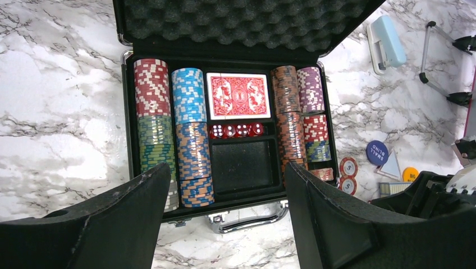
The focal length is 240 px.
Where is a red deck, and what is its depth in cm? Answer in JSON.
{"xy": [238, 95], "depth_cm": 34.1}
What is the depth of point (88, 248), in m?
0.07
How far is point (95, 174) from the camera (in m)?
0.29
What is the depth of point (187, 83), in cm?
29.5
